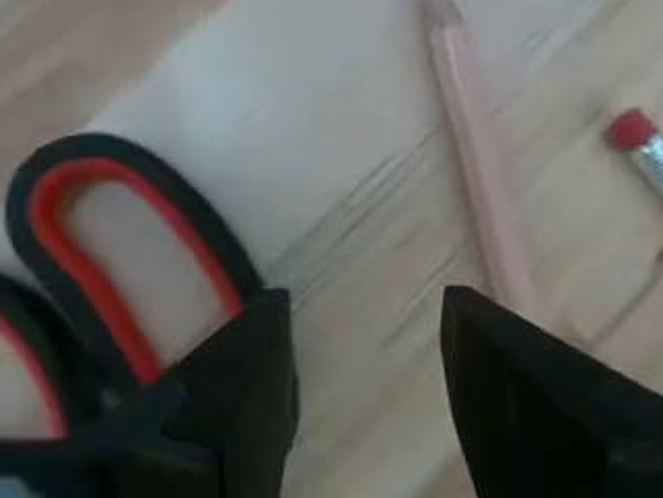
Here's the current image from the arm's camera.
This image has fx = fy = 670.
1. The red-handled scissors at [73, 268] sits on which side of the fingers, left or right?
left
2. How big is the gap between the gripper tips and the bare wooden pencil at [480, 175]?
1.6 inches
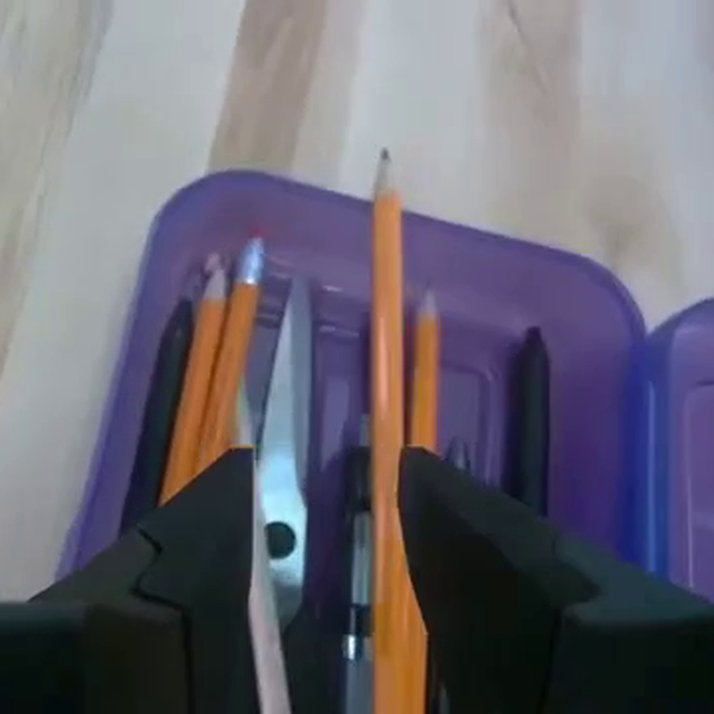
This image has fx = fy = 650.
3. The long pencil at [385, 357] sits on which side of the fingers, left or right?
right
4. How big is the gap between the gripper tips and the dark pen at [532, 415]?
4.4 inches
